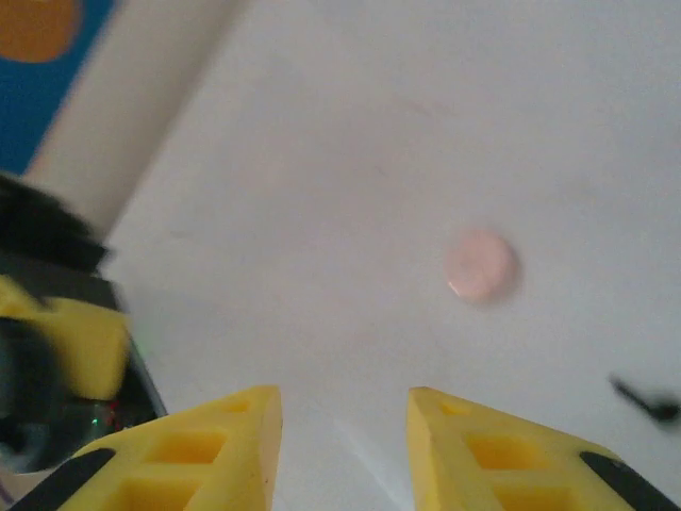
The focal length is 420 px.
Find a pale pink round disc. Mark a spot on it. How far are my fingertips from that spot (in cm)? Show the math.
Where the fingertips would meet: pixel (344, 405), depth ≈ 9.4 cm
Pale pink round disc: pixel (481, 266), depth ≈ 27.9 cm
Forward = object depth − fingertip depth = 27.9 − 9.4 = 18.5 cm
Right of the fingertips ≈ 9.5 cm
Down from the fingertips ≈ -2.6 cm
Total distance = √(forward² + right² + down²) = √(18.5² + 9.5² + (-2.6)²) = 21.0 cm
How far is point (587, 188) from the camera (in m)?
0.27
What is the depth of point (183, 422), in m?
0.07
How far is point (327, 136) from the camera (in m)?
0.44
